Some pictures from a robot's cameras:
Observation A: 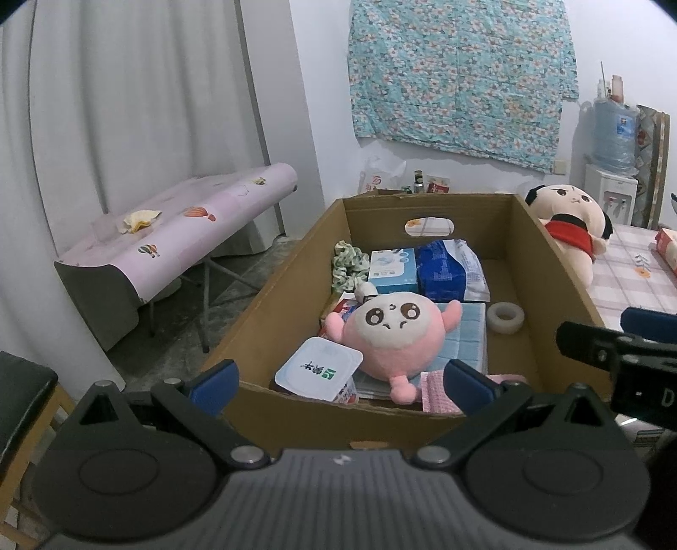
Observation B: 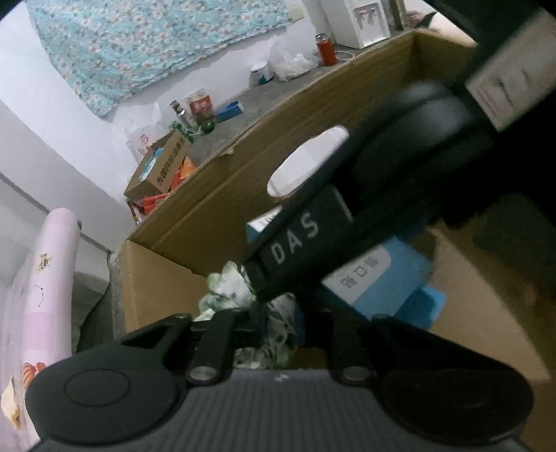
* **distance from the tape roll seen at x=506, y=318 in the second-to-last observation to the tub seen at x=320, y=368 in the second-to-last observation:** 23.7 cm.
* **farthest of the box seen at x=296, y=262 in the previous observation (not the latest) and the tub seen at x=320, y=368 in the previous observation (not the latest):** The box.
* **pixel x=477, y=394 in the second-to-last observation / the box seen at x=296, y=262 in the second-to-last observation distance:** 28.5 cm.
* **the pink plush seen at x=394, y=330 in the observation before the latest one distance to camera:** 26.8 cm.
